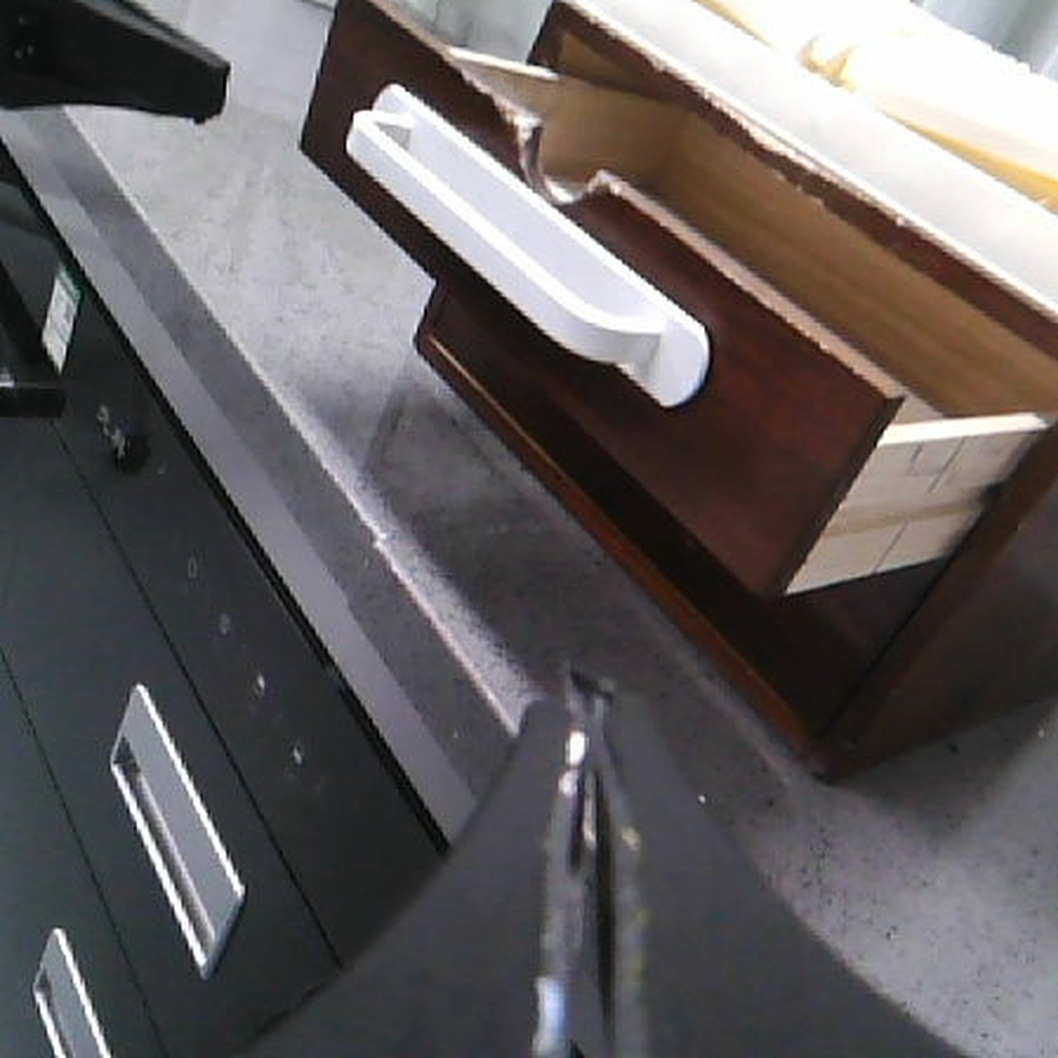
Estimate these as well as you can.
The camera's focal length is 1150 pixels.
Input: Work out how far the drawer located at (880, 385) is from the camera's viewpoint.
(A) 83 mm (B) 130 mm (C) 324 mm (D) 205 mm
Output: C
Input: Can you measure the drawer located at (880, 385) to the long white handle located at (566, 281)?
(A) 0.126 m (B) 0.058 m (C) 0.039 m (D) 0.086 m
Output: A
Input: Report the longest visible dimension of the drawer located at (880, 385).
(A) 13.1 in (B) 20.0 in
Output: A
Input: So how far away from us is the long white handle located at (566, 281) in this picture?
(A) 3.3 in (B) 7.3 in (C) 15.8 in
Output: C
